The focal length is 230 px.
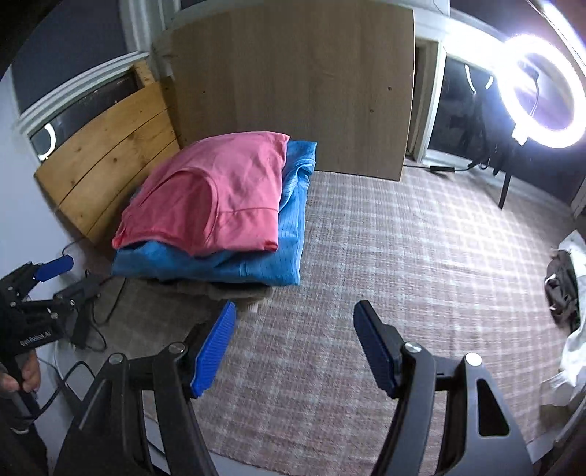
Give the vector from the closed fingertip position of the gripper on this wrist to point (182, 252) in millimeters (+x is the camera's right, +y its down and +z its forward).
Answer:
(-126, -25, 106)

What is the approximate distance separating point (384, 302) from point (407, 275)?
65mm

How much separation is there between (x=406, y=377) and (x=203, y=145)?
1.177 feet

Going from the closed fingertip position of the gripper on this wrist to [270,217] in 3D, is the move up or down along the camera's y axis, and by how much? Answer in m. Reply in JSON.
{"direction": "up", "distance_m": 0.064}

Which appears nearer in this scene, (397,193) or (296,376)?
(296,376)

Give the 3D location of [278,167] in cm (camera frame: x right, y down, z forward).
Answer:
(-1.8, -9.8, 28.3)

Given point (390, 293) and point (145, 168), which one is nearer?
point (390, 293)

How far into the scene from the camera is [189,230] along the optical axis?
0.234 metres

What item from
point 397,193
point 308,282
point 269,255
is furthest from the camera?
point 397,193

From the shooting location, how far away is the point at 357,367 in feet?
0.791

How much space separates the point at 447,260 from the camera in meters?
0.328

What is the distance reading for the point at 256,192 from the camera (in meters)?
0.247

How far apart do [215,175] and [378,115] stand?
37.0 cm

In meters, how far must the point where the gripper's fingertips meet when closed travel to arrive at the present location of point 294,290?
0.192

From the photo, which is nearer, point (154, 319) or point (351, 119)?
point (154, 319)

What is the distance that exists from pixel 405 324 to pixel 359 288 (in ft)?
0.292

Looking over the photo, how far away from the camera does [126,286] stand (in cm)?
33.8

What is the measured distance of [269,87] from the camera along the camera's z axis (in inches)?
16.40

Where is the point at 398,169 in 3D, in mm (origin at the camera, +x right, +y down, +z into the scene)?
(246, -171, 465)

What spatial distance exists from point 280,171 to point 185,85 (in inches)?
16.81

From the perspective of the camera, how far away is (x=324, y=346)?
26.4 centimetres

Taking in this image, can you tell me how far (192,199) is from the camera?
0.806 ft

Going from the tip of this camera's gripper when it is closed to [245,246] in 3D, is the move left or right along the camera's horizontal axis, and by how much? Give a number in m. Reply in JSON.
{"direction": "left", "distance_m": 0.048}

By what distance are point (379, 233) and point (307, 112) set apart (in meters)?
0.303

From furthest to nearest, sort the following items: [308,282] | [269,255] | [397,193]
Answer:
[397,193]
[308,282]
[269,255]

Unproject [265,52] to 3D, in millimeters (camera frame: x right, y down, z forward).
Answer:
(-59, -417, 359)

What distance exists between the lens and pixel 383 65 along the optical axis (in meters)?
0.327
